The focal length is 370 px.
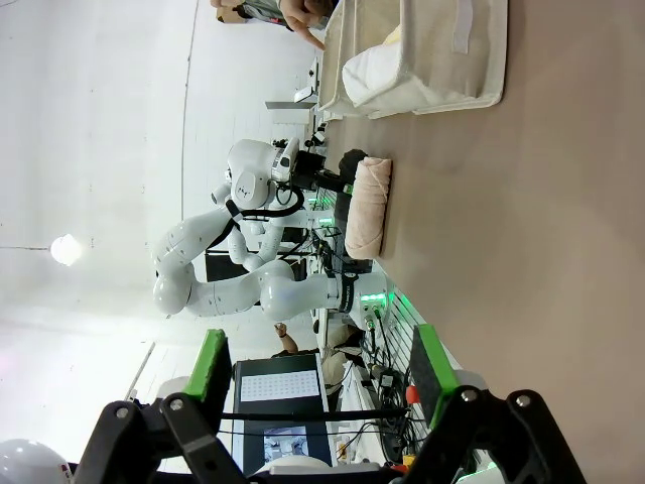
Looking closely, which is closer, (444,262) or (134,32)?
(444,262)

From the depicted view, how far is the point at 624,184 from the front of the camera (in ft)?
0.656

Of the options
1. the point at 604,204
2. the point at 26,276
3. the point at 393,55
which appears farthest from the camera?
the point at 26,276

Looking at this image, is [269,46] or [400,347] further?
[269,46]

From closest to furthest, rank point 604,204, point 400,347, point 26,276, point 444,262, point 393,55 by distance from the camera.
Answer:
1. point 604,204
2. point 393,55
3. point 444,262
4. point 400,347
5. point 26,276

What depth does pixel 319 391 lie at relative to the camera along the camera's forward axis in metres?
1.375

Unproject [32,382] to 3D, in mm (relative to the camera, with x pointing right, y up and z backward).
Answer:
(-2936, -1352, -2678)

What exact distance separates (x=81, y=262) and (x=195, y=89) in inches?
114.61

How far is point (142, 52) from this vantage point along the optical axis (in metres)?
4.053

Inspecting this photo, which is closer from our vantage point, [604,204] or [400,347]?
[604,204]

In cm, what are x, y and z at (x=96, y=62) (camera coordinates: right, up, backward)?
(-310.0, 254.6, -385.4)

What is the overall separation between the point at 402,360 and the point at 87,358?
3.710 metres

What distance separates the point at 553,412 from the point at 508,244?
17.9cm

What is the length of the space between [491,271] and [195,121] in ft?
16.121

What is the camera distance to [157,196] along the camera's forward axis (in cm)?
462.3

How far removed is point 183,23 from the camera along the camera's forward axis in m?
4.122

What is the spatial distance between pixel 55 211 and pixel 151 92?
2.132 m

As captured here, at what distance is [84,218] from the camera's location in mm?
4317

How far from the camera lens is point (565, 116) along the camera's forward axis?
258 mm

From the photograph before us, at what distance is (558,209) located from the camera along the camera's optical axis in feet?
0.907

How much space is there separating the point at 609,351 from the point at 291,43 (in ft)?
17.646

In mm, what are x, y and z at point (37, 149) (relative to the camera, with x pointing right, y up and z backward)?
(-3956, 1370, -3839)

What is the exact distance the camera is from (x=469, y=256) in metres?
0.433
